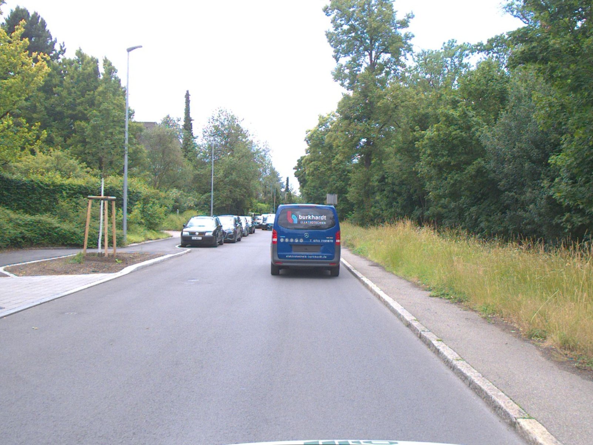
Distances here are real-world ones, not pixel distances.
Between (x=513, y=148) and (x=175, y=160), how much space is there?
106 ft

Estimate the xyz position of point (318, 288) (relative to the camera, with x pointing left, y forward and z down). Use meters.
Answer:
(-0.48, 13.37, 1.40)

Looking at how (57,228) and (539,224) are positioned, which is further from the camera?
(539,224)

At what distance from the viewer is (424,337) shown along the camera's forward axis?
7.74 meters

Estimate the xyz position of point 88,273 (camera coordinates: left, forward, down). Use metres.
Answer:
(5.23, 15.31, 1.22)

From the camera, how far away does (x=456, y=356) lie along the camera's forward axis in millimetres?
6342

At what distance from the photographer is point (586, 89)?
15392 millimetres

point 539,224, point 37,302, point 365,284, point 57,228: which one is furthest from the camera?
point 539,224

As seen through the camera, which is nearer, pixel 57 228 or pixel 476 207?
pixel 57 228

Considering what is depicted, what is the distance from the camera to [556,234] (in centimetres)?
2406

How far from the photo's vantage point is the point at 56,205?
2513 centimetres

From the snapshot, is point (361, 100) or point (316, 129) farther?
point (316, 129)

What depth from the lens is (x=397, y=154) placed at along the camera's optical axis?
52.0m

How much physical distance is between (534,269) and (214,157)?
65.3 m

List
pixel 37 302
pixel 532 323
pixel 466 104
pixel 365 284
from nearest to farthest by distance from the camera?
pixel 532 323, pixel 37 302, pixel 365 284, pixel 466 104

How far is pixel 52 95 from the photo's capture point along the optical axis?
45.5 m

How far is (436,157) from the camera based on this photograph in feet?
101

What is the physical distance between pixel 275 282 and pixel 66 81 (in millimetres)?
35963

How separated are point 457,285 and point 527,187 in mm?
13851

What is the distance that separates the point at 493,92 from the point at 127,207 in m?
18.7

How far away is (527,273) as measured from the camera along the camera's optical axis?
9538 mm

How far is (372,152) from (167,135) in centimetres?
1745

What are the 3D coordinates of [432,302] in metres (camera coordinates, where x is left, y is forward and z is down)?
(-2.46, 10.78, 1.38)
